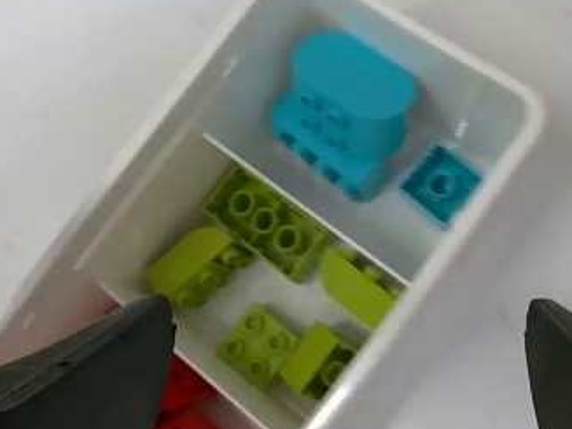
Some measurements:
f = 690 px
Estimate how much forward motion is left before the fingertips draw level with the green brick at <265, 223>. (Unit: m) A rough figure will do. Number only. 0.15
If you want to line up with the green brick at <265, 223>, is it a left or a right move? left
